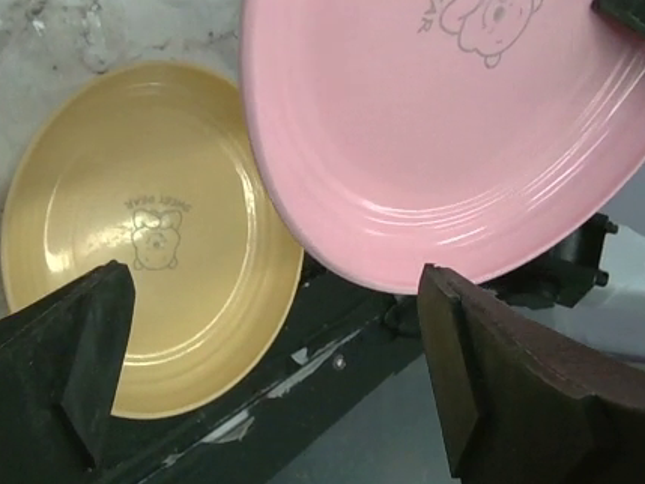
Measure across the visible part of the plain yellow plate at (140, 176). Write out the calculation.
Physical size ≈ 19.0 cm
Edge pixels: (81, 93), (206, 402)
Size in pixels = √((206 - 81)² + (402 - 93)²) = 333 px
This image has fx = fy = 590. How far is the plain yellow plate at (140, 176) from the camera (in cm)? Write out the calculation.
Distance = focal length × physical size / size in pixels = 590 × 19.0 / 333 = 33.7 cm
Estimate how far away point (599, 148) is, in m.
0.24
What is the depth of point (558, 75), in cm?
22.4
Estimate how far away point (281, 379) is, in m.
0.43
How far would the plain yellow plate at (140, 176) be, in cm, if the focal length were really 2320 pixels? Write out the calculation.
Distance = focal length × physical size / size in pixels = 2320 × 19.0 / 333 = 132.4 cm
